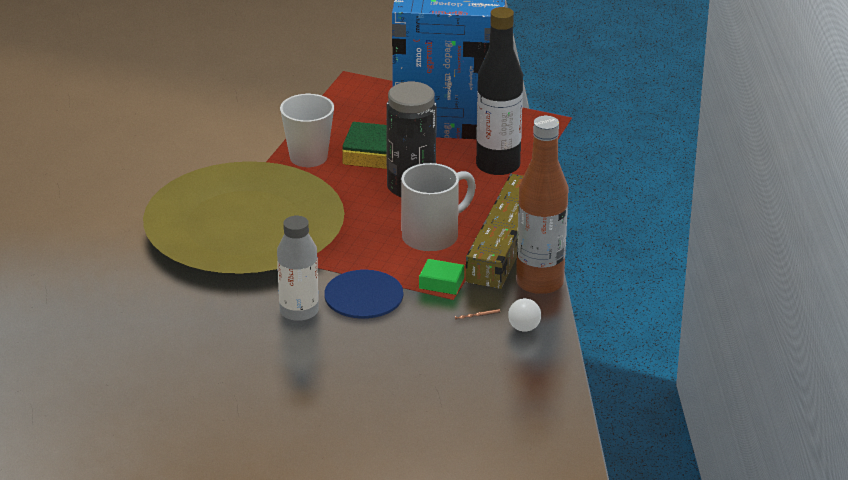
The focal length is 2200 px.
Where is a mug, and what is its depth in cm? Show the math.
Position in the image: (432, 205)
Endpoints: (438, 164), (438, 250)
Apparent size = 250 - 164 = 86 px
True size: about 11.1 cm
Depth = focal length * true size / apparent size = 2200 * 11.1 / 86 = 284.0 cm
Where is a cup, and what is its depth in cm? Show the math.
Position in the image: (307, 128)
Endpoints: (307, 94), (307, 166)
Apparent size = 166 - 94 = 72 px
True size: about 9.9 cm
Depth = focal length * true size / apparent size = 2200 * 9.9 / 72 = 302.5 cm
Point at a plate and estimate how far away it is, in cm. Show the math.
Position in the image: (239, 215)
Endpoints: (143, 217), (343, 217)
Apparent size = 343 - 143 = 200 px
True size: about 25.8 cm
Depth = focal length * true size / apparent size = 2200 * 25.8 / 200 = 283.8 cm
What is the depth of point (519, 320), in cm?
265.0
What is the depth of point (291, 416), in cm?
253.7
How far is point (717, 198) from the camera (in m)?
3.603
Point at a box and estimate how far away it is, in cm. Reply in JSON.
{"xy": [443, 55], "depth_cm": 296.3}
